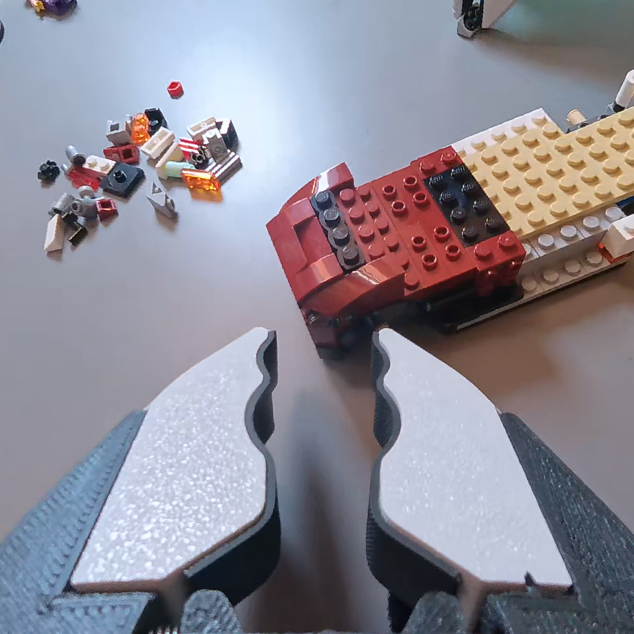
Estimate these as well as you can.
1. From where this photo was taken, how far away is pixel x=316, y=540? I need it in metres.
0.134m.
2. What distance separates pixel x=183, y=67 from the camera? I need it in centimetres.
26.2cm.
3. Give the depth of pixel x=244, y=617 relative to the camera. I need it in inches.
5.0in.
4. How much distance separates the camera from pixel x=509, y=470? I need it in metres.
0.077m.
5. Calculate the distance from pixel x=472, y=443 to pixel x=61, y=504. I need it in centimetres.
7.4cm.
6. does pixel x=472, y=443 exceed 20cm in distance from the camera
No.
